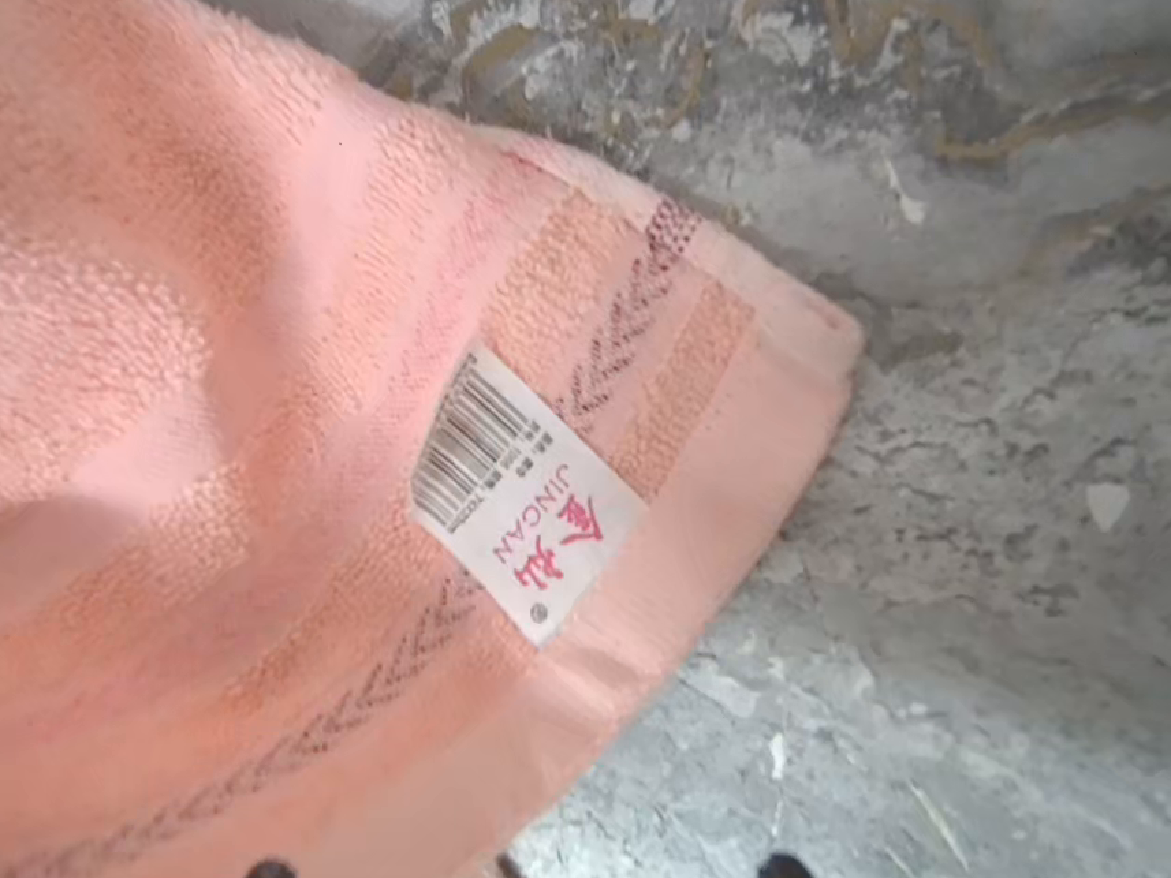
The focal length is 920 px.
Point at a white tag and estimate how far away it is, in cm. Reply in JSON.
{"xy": [525, 503], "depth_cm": 15.4}
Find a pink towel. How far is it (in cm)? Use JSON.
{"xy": [152, 236], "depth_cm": 14.8}
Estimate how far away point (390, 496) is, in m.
0.16
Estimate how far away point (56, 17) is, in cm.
14.5
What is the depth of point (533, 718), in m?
0.15
